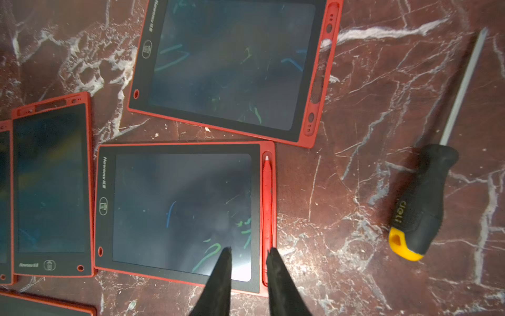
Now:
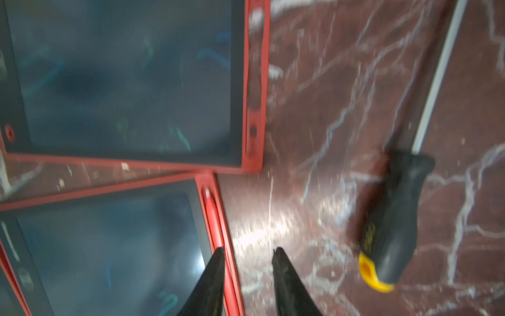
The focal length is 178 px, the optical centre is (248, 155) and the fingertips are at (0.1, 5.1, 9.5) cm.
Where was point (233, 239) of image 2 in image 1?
[279, 201]
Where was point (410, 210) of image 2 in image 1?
[438, 189]
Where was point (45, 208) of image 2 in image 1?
[140, 151]
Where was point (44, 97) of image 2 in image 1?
[168, 74]
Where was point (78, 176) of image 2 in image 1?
[170, 132]
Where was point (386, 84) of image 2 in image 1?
[419, 98]
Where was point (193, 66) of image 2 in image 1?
[276, 68]
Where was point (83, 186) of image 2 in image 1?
[171, 140]
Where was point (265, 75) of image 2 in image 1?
[327, 79]
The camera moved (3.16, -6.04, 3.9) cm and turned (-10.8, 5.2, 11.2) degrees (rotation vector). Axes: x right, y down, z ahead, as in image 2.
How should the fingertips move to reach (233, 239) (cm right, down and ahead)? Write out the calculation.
Match in image 1: (279, 201)
Lens distortion: small
With the camera's turn undone = (279, 201) rotated by (10.8, -5.2, -11.2) degrees = (267, 161)
Parallax in y = 161 - 239 = -78 px
Pixels from centre = 161 - 155 = 6 px
Depth = (focal length * move down - pixels from centre * move ahead) / parallax = (178 * (-6.04) - 6 * 3.9) / (-78) = (-1075.12 - 23.4) / (-78) = -1098.52 / (-78) = 14.1 cm
Right of the camera ~ -1.2 cm
Down from the camera ~ 6.2 cm
Offset = (right, down, depth) - fingertips = (-1.2, 6.2, 14.1) - (0.1, 5.1, 9.5) = (-1.3, 1.1, 4.6) cm
Between the fingers? no
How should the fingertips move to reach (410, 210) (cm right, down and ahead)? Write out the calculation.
Match in image 1: (438, 189)
Lens distortion: small
With the camera's turn undone = (438, 189) rotated by (10.8, -5.2, -11.2) degrees = (406, 121)
Parallax in y = 121 - 210 = -89 px
Pixels from centre = 121 - 155 = -34 px
Depth = (focal length * move down - pixels from centre * move ahead) / parallax = (178 * (-6.04) - (-34) * 3.9) / (-89) = (-1075.12 - (-132.6)) / (-89) = -942.52 / (-89) = 10.6 cm
Right of the camera ~ 9.7 cm
Down from the camera ~ 3.1 cm
Offset = (right, down, depth) - fingertips = (9.7, 3.1, 10.6) - (0.1, 5.1, 9.5) = (9.6, -2.0, 1.1) cm
Between the fingers? no
